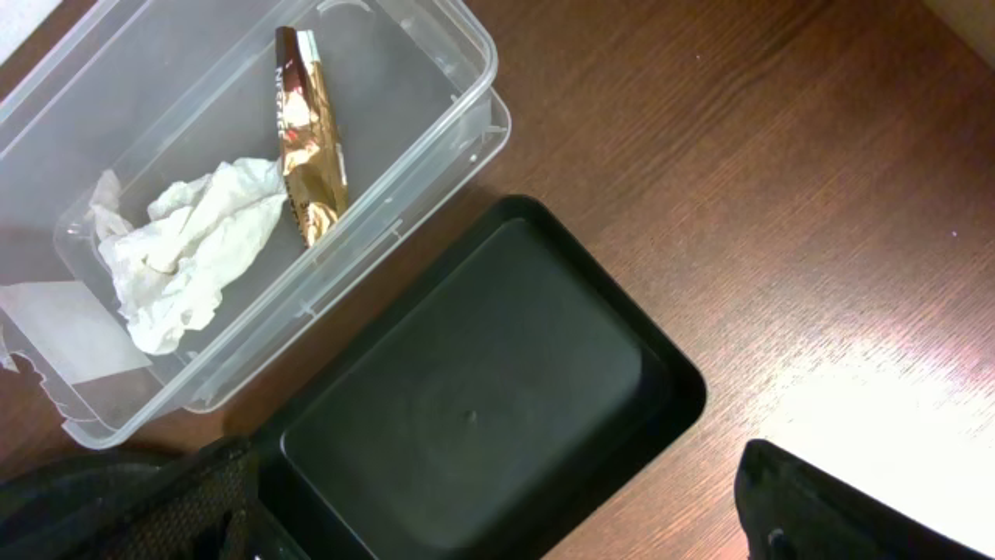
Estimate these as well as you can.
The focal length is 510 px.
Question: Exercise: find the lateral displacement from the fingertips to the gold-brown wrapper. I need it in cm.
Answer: 12.4 left

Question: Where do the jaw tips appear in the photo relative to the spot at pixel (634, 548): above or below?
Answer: above

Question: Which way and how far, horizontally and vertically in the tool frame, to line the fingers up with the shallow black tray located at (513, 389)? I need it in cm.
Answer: 1.3 right, 15.1 down

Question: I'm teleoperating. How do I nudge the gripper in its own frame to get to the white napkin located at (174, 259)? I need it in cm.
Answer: 21.5 left, 5.7 down, 23.8 forward

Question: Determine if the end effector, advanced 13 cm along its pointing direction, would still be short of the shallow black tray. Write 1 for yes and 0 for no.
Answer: 1

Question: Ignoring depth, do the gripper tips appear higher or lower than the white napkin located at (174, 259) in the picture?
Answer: lower

